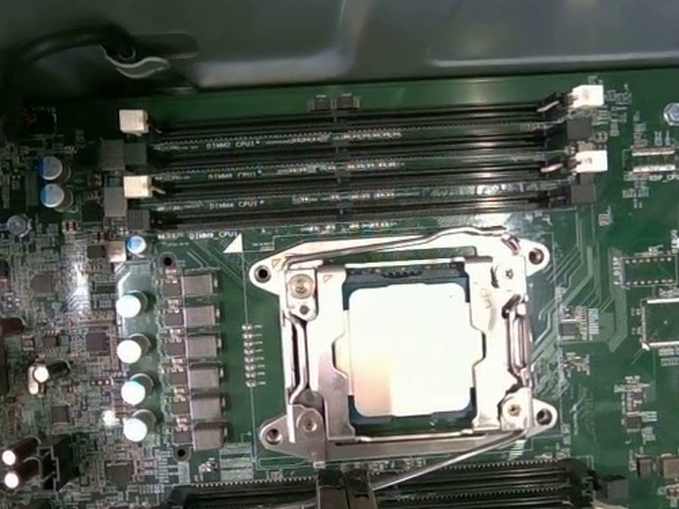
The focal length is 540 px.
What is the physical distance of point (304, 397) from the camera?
0.584 feet

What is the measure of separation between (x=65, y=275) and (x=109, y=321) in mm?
21

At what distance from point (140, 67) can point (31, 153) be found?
0.053 m

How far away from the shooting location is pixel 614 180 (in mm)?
193

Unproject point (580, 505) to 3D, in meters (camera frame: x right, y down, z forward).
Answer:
(0.081, 0.084, 0.181)

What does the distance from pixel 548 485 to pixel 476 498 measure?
2.5cm

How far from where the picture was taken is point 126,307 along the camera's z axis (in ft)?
0.556

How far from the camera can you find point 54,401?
17.5cm

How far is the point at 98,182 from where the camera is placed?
6.95 inches

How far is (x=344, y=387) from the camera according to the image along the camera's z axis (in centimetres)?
17.6

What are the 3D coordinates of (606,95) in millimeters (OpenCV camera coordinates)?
(92, -55, 193)

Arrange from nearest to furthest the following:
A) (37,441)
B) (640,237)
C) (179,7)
(179,7), (37,441), (640,237)

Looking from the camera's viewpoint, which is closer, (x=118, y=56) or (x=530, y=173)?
(x=118, y=56)

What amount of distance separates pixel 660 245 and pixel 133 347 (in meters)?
0.183

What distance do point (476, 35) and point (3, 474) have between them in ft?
0.658

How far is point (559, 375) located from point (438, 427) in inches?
1.82

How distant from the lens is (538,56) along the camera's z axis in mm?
181

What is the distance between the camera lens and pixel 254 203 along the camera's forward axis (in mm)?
181

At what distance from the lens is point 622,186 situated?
0.634 ft

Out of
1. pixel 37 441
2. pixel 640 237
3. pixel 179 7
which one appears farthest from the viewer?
pixel 640 237

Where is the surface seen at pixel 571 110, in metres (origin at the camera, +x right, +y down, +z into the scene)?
(0.074, -0.046, 0.178)

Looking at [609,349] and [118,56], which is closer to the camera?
[118,56]
